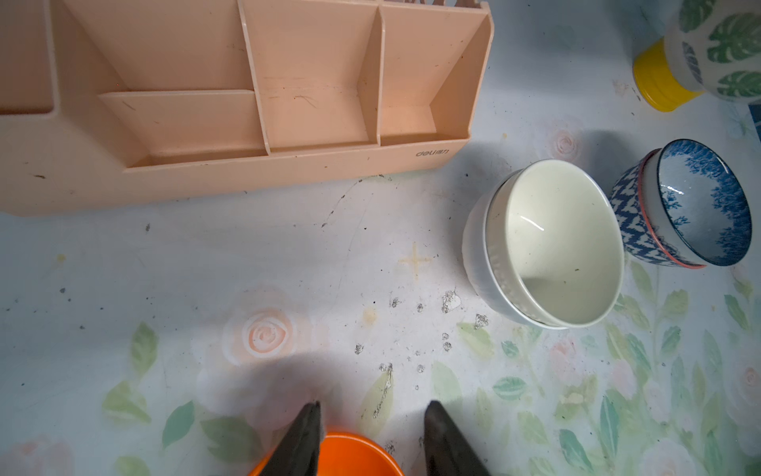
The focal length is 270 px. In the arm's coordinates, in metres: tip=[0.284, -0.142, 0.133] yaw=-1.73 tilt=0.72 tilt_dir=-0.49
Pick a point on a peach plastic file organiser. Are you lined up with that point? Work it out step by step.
Peach plastic file organiser: at (288, 173)
Going straight down, the gripper lands at: (331, 351)
Offset right in the image ≈ -0.039 m
Offset up in the image ≈ 0.123 m
Image right, in the arm's axes = (cos(yaw), sin(yaw)) = (cos(-1.73), sin(-1.73)) = (-0.159, -0.987)
Image up, in the arm's axes = (-sin(yaw), cos(yaw)) = (0.987, -0.159)
Move = offset right * image right + offset up * image up = -0.039 * (-0.159, -0.987) + 0.123 * (0.987, -0.159) = (0.128, 0.019) m
Goal = tip + move = (0.284, -0.142) + (0.128, 0.019) = (0.412, -0.123) m
Distance to move = sqrt(0.128^2 + 0.019^2) = 0.129 m
Lined up (within 0.02 m)? 0.129 >= 0.02, so no
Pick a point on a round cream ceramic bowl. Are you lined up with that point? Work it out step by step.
Round cream ceramic bowl: at (564, 247)
Going straight down, the gripper lands at: (331, 351)
Offset right in the image ≈ 0.191 m
Offset up in the image ≈ 0.079 m
Image right, in the arm's axes = (cos(yaw), sin(yaw)) = (cos(-1.73), sin(-1.73)) = (-0.159, -0.987)
Image up, in the arm's axes = (-sin(yaw), cos(yaw)) = (0.987, -0.159)
Move = offset right * image right + offset up * image up = 0.191 * (-0.159, -0.987) + 0.079 * (0.987, -0.159) = (0.048, -0.201) m
Goal = tip + move = (0.284, -0.142) + (0.048, -0.201) = (0.332, -0.343) m
Distance to move = sqrt(0.048^2 + (-0.201)^2) = 0.207 m
Lined up (within 0.02 m)? 0.207 >= 0.02, so no
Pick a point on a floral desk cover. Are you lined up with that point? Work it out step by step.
Floral desk cover: at (288, 268)
Going straight down, the gripper lands at: (331, 351)
Offset right in the image ≈ -0.036 m
Offset up in the image ≈ 0.060 m
Image right, in the arm's axes = (cos(yaw), sin(yaw)) = (cos(-1.73), sin(-1.73)) = (-0.159, -0.987)
Image up, in the arm's axes = (-sin(yaw), cos(yaw)) = (0.987, -0.159)
Move = offset right * image right + offset up * image up = -0.036 * (-0.159, -0.987) + 0.060 * (0.987, -0.159) = (0.065, 0.026) m
Goal = tip + move = (0.284, -0.142) + (0.065, 0.026) = (0.349, -0.116) m
Distance to move = sqrt(0.065^2 + 0.026^2) = 0.070 m
Lined up (within 0.02 m)? 0.070 >= 0.02, so no
